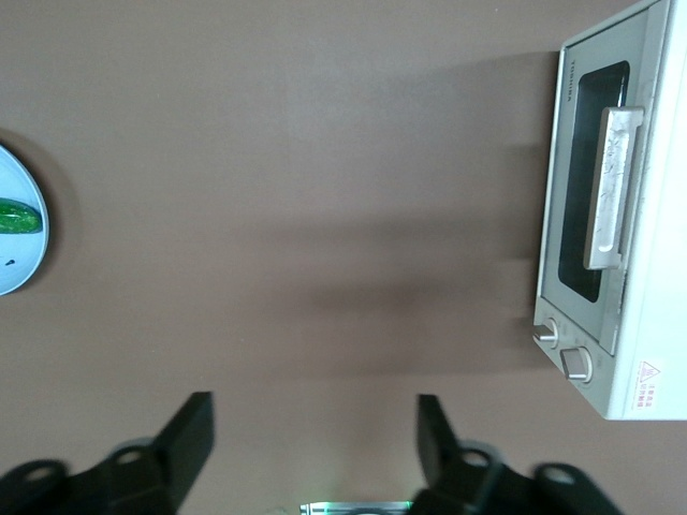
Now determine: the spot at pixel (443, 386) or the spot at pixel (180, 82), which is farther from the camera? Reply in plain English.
It would be the spot at pixel (443, 386).
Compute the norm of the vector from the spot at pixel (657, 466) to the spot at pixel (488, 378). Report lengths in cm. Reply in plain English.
Around 30.7 centimeters.
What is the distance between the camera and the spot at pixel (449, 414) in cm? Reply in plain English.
Roughly 61.4 centimeters.
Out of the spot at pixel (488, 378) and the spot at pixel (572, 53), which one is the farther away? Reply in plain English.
The spot at pixel (488, 378) sits farther back.
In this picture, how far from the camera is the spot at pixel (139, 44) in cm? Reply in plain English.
It's about 49.8 centimeters away.
